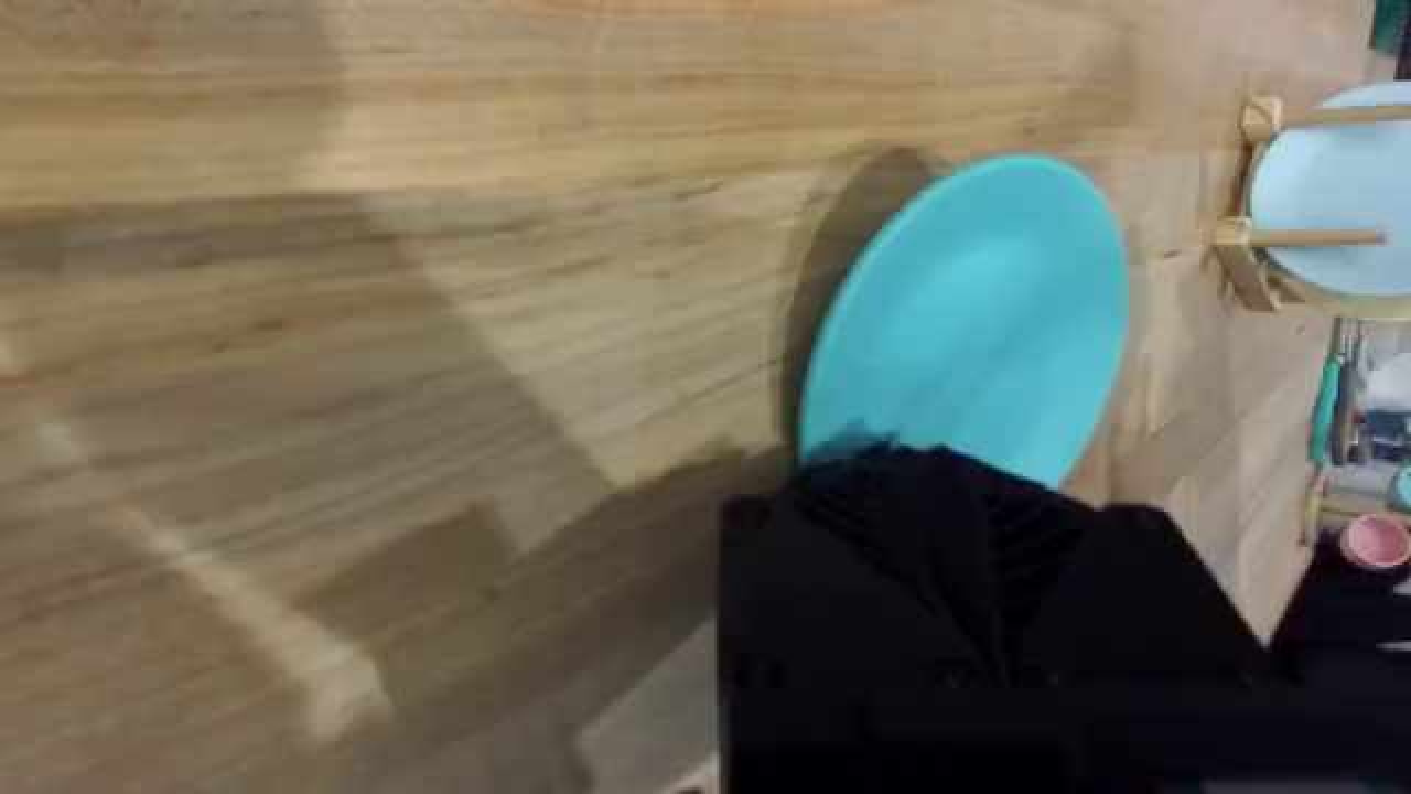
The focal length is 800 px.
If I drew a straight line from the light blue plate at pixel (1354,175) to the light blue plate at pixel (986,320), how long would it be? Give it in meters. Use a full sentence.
A string stretched from the light blue plate at pixel (1354,175) to the light blue plate at pixel (986,320) would measure 0.344 m.
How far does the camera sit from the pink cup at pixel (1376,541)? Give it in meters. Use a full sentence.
The camera is separated from the pink cup at pixel (1376,541) by 0.871 m.
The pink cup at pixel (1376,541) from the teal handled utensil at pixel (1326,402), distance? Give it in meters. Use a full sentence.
The vector from the pink cup at pixel (1376,541) to the teal handled utensil at pixel (1326,402) has a length of 0.189 m.
